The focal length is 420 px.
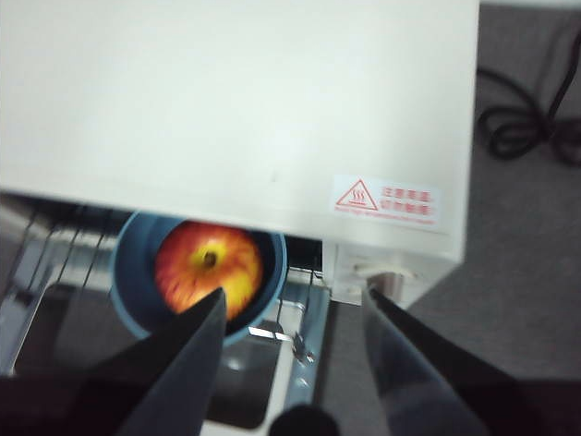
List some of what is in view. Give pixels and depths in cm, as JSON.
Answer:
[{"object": "apple", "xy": [209, 269], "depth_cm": 26.8}, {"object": "bowl", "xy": [134, 275], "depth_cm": 28.7}]

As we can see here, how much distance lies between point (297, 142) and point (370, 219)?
59mm

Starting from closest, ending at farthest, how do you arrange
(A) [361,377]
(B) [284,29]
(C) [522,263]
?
(B) [284,29] < (A) [361,377] < (C) [522,263]

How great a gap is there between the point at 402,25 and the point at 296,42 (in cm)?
6.6

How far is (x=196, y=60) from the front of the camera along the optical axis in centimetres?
25.3

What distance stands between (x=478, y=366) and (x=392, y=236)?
0.413 ft

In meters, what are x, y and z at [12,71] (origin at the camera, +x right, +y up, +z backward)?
(-0.170, 0.090, -0.257)

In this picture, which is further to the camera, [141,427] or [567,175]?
[567,175]

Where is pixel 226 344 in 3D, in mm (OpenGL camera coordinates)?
(-41, -81, -268)

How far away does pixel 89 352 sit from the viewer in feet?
1.307

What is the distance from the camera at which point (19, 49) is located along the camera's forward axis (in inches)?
10.38

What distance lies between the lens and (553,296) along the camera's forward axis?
391 mm

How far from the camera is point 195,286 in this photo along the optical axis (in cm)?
26.4

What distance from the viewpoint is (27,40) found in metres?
0.266

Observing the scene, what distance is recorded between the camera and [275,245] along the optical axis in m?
0.284

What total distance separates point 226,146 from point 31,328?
0.307 metres

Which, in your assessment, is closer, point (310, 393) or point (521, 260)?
point (310, 393)

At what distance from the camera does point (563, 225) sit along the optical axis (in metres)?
0.416
